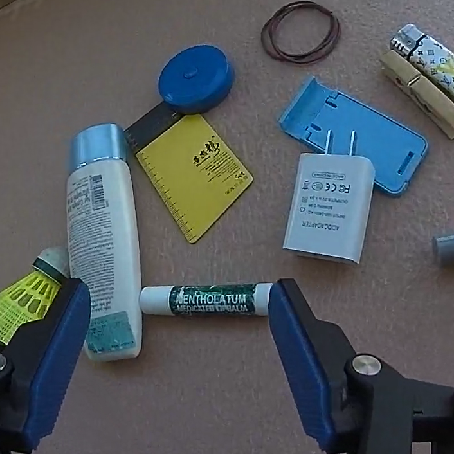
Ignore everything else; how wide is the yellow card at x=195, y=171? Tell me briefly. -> The yellow card at x=195, y=171: about 4.9 cm.
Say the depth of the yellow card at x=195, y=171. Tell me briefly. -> 23.6 cm or so.
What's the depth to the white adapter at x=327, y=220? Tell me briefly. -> Roughly 16.6 cm.
